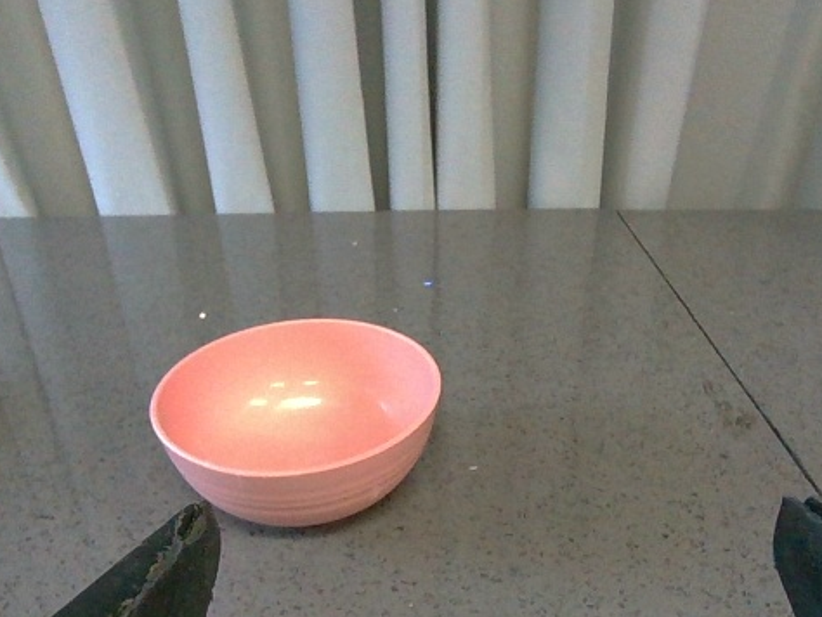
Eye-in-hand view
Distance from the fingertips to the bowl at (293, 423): 30.5 cm.
